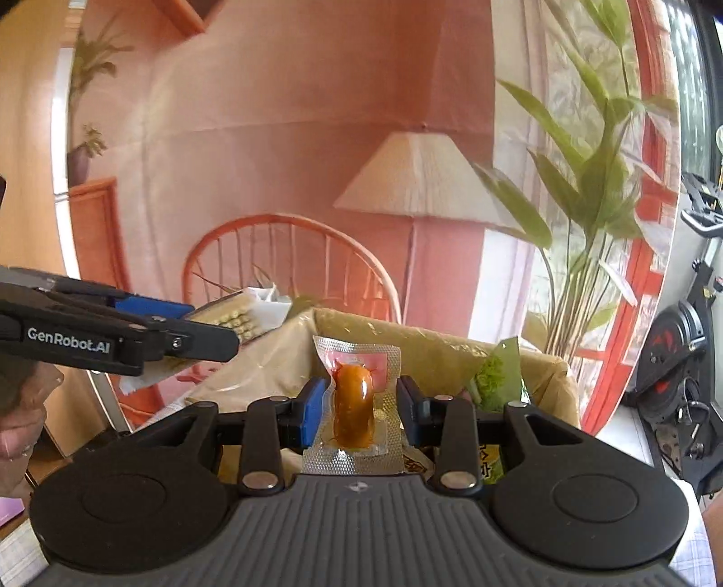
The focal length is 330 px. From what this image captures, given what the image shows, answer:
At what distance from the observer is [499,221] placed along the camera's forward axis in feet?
1.507

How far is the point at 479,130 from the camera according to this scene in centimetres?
41.0

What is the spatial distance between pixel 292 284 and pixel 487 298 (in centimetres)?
31.3

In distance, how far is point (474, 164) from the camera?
0.430 metres

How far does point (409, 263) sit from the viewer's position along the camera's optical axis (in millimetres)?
504

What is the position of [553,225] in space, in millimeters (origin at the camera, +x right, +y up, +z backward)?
(299, 114, -448)

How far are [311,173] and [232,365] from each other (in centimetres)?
30.7

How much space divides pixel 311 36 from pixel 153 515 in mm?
545

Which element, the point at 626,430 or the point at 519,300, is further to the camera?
the point at 626,430

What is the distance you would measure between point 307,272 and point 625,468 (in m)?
0.507

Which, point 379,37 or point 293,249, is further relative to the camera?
point 293,249

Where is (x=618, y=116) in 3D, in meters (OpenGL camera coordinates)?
(0.411, 0.291, -0.353)

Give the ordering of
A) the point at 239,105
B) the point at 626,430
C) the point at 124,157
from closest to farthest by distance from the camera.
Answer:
the point at 239,105 < the point at 124,157 < the point at 626,430

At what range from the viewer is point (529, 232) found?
18.07 inches

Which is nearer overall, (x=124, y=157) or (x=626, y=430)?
(x=124, y=157)

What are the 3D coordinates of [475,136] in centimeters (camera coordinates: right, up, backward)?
(16.3, 23.0, -41.4)

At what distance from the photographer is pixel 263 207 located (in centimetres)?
49.6

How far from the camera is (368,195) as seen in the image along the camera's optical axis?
0.470m

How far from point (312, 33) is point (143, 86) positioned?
32.6 cm

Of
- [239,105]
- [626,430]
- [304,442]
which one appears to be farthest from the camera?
[626,430]

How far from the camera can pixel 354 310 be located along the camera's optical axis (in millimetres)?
547

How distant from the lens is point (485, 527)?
44mm

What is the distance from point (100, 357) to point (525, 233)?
0.518m
